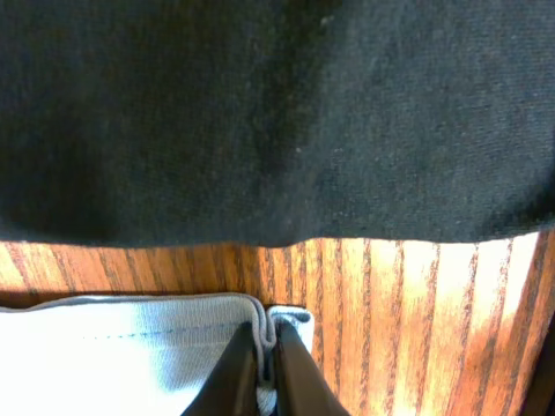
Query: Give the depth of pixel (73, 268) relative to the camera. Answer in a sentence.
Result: From the viewpoint of this photo, pixel (73, 268) is 8 cm away.
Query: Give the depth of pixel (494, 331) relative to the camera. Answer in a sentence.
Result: From the viewpoint of this photo, pixel (494, 331) is 10 cm away.
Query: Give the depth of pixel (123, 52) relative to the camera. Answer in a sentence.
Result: From the viewpoint of this photo, pixel (123, 52) is 6 cm away.
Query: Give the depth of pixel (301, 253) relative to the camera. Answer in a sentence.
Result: From the viewpoint of this photo, pixel (301, 253) is 9 cm away.
